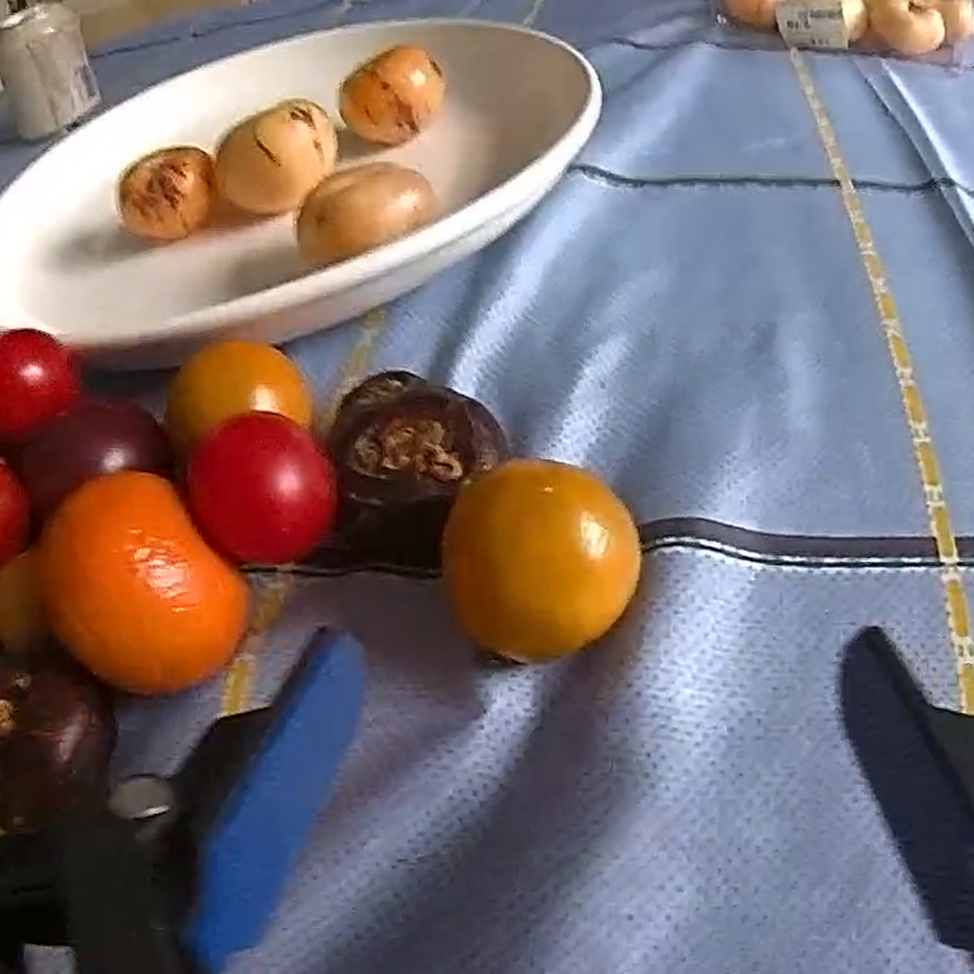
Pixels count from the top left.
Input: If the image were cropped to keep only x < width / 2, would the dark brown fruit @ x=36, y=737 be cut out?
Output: No.
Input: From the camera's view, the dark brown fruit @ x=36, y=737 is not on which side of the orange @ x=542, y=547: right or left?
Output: Right.
